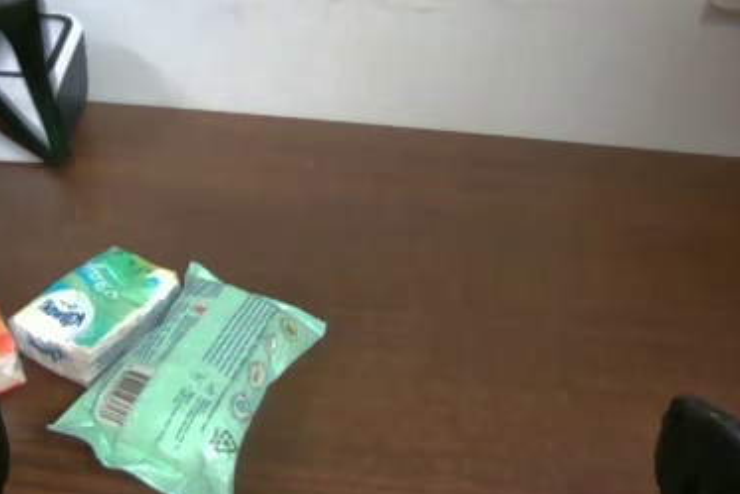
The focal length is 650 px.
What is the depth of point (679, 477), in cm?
8.9
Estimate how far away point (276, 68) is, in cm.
60.7
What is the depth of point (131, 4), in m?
0.583
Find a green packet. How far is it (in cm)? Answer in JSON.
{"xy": [159, 417], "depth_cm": 26.1}
